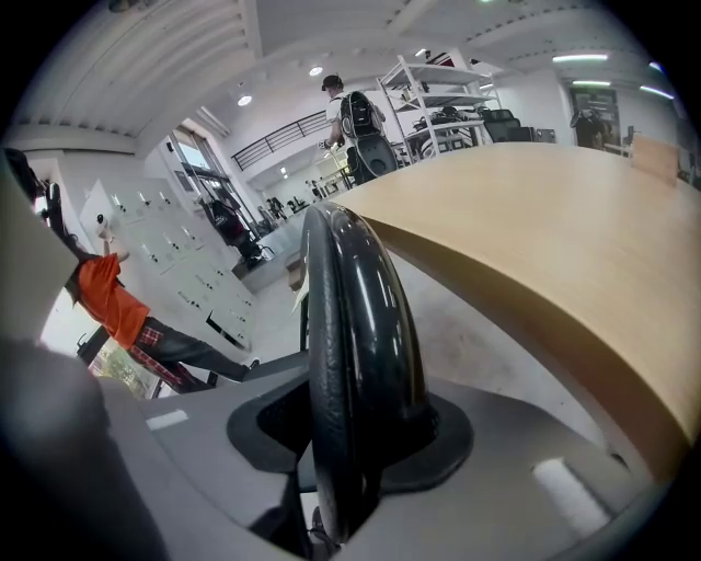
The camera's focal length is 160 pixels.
Q: Check whether the distance from the camera to the spot at pixel (x=240, y=297) is below 70 centimetres. Write 1 for yes and 0 for no.
A: 0
Q: please estimate depth for the spot at pixel (x=219, y=224)
A: 177 centimetres.
Q: Estimate how far from the lens the spot at pixel (x=238, y=315) is.
A: 145 centimetres.
